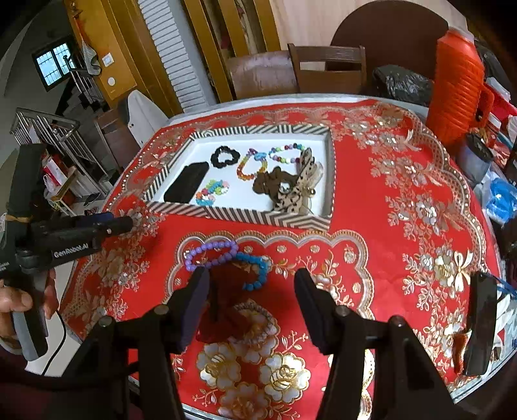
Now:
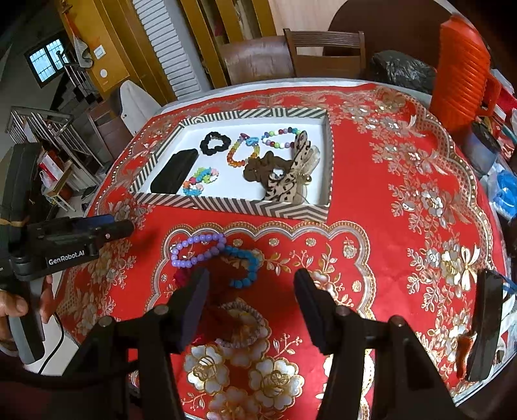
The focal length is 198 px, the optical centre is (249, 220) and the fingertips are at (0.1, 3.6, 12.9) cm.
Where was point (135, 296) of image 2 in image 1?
[148, 298]
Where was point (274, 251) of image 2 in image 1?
[282, 257]
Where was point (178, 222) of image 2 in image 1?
[192, 230]
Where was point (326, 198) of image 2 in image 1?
[328, 210]
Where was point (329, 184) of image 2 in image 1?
[331, 197]
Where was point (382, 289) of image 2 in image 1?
[379, 291]
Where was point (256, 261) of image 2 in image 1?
[266, 266]
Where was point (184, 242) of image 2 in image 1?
[198, 248]
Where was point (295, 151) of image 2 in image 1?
[300, 166]
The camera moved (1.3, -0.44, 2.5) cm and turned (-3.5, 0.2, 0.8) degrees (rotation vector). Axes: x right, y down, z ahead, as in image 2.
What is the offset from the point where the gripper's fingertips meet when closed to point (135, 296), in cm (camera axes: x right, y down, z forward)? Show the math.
Match in image 1: (148, 298)
Lens distortion: too large to triangulate
Depth by eye ≈ 23.8 cm
Right of the camera ≈ -16.6 cm
Down from the camera ≈ 10.9 cm
From the fingertips = (right, down, depth) - fingertips = (-16.6, 10.9, 23.8) - (0.1, 3.6, 12.9) = (-16.7, 7.3, 10.9) cm
Between the fingers? no
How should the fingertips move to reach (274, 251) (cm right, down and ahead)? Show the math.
Match in image 1: (282, 257)
Lens distortion: small
Corrected for the turn = (282, 257) rotated by (3.5, -0.2, -0.8) degrees = (281, 244)
Disparity in x = 281 - 274 = 7 px, too small to triangulate
Depth by eye ≈ 23.1 cm
Right of the camera = (x - centre x) * depth / focal length = (274 - 249) * 23.1 / 198 = 2.9 cm
Down from the camera = (y - centre y) * depth / focal length = (251 - 220) * 23.1 / 198 = 3.6 cm
From the fingertips = (right, down, depth) - fingertips = (2.9, 3.6, 23.1) - (0.1, 3.6, 12.9) = (2.8, 0.0, 10.2) cm
Between the fingers? no
